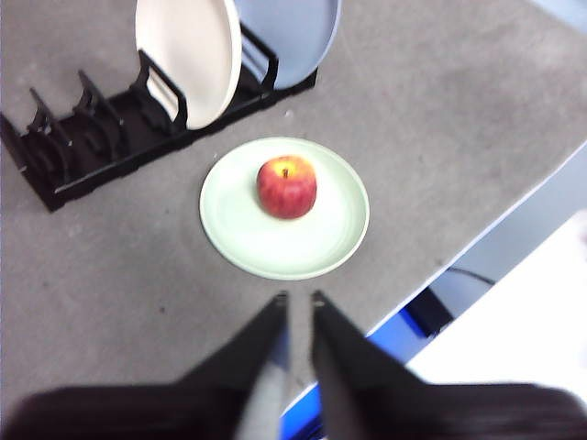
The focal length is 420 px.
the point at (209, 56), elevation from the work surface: 0.096m.
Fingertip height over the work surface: 0.308m.
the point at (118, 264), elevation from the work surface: 0.000m.
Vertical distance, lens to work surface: 0.436m.
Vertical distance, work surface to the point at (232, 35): 0.149m.
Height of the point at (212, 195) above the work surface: 0.017m.
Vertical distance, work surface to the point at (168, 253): 0.000m.
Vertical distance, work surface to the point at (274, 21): 0.077m.
